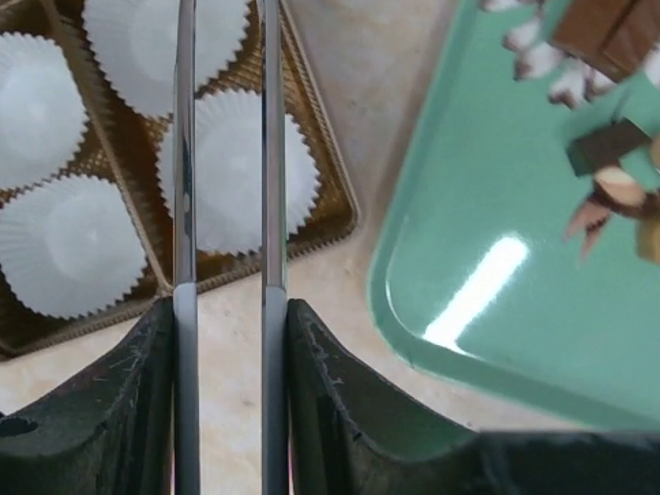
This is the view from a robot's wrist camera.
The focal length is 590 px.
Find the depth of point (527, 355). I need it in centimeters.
Close to 32.0 centimeters.
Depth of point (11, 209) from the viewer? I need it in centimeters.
I'd estimate 28.8 centimeters.
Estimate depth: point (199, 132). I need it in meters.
Approximately 0.289 meters.
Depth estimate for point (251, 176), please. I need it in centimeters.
Point (251, 176) sits about 30.6 centimeters away.
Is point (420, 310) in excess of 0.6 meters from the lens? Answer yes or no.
No.
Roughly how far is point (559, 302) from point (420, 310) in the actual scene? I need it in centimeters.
Somewhere around 6.8 centimeters.
